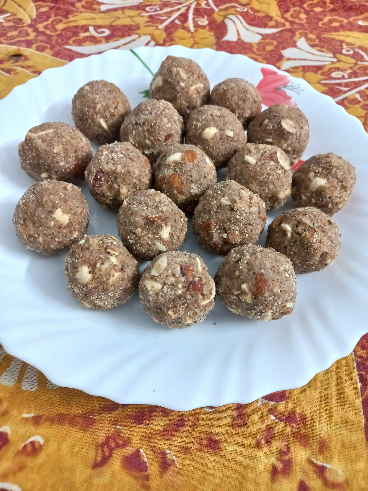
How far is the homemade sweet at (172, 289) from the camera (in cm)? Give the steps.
Endpoints: (177, 250), (176, 328)
Physical size ≈ 3.7 cm
Size in pixels = sqrt((177 - 176)^2 + (328 - 250)^2) = 78 px
Focal length ≈ 350 px
Depth = focal length * physical size / size in pixels = 350 * 3.7 / 78 = 16.6 cm
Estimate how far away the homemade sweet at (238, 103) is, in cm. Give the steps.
Endpoints: (217, 84), (257, 114)
Physical size ≈ 3.7 cm
Size in pixels = sqrt((257 - 217)^2 + (114 - 84)^2) = 50 px
Depth = focal length * physical size / size in pixels = 350 * 3.7 / 50 = 25.9 cm
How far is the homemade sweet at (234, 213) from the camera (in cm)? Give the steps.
Endpoints: (227, 180), (226, 253)
Physical size ≈ 4.0 cm
Size in pixels = sqrt((227 - 226)^2 + (253 - 180)^2) = 73 px
Depth = focal length * physical size / size in pixels = 350 * 4.0 / 73 = 19.2 cm
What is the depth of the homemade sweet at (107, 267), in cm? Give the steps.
Endpoints: (102, 234), (102, 309)
Physical size ≈ 3.7 cm
Size in pixels = 309 - 234 = 75 px
Depth = focal length * physical size / size in pixels = 350 * 3.7 / 75 = 17.3 cm
